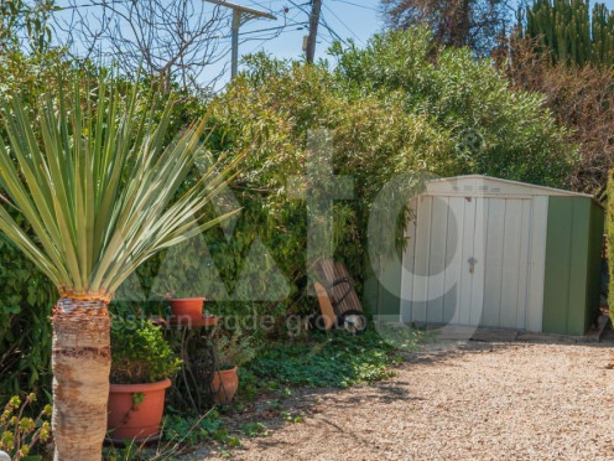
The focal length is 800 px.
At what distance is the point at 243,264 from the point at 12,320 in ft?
9.85

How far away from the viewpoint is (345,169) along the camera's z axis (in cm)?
1003

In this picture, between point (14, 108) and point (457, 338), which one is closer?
point (14, 108)

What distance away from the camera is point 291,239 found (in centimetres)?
862

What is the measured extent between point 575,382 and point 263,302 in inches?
122

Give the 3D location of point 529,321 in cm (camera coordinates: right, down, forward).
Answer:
(300, 124, 1089)

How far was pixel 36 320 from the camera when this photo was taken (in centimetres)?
472

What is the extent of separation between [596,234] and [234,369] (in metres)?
6.45

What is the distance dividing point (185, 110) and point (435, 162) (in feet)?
18.5

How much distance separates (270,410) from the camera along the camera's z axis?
627 centimetres

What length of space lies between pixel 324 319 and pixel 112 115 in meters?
7.24

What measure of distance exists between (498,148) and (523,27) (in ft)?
18.7

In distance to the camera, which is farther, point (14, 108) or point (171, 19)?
point (171, 19)

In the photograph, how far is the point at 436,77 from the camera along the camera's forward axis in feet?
45.1

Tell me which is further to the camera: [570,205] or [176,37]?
[570,205]

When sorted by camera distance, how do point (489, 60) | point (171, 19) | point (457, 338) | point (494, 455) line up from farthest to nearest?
point (489, 60) → point (457, 338) → point (171, 19) → point (494, 455)

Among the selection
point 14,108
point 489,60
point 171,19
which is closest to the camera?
point 14,108

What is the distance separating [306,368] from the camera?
304 inches

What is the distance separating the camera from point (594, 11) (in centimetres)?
1766

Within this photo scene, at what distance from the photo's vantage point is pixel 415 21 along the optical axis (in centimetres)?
1904

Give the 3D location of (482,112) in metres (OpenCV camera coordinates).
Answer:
(2.95, -1.99, 13.57)

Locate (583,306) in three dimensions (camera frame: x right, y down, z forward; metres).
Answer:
(3.63, 1.00, 10.59)

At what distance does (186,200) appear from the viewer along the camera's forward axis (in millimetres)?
2709
